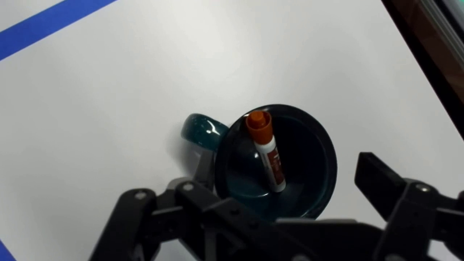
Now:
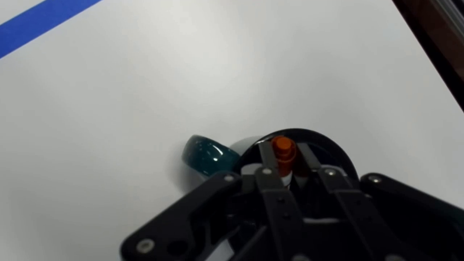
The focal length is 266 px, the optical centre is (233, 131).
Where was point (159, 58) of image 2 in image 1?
[167, 46]
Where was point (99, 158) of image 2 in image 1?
[107, 130]
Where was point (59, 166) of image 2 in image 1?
[72, 134]
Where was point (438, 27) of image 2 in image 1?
[429, 36]
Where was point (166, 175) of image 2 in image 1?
[165, 150]
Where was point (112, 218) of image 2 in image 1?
[114, 183]
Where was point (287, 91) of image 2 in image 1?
[281, 84]
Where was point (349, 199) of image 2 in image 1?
on the gripper
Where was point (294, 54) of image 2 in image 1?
[289, 51]
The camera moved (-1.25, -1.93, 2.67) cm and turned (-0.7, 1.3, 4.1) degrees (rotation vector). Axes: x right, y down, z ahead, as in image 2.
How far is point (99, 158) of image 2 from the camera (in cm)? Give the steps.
Match in image 1: (107, 130)
Lens distortion: small
Without the rotation = (107, 130) rotated by (0.7, -1.3, -4.1) degrees = (100, 136)
Parallax in y = 136 − 158 = -22 px
Pixels from centre = 136 − 131 = 5 px
Depth = (focal length × move down − pixels from centre × move ahead) ÷ parallax = (266 × (-1.93) − 5 × 2.67) ÷ (-22) = (-513.38 − 13.35) ÷ (-22) = -526.73 ÷ (-22) = 23.9 cm
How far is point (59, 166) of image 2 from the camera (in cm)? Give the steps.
Match in image 1: (72, 134)
Lens distortion: small
Without the rotation = (72, 134) rotated by (0.7, -1.3, -4.1) degrees = (64, 143)
Parallax in y = 143 − 166 = -23 px
Pixels from centre = 143 − 131 = 12 px
Depth = (focal length × move down − pixels from centre × move ahead) ÷ parallax = (266 × (-1.93) − 12 × 2.67) ÷ (-23) = (-513.38 − 32.04) ÷ (-23) = -545.42 ÷ (-23) = 23.7 cm
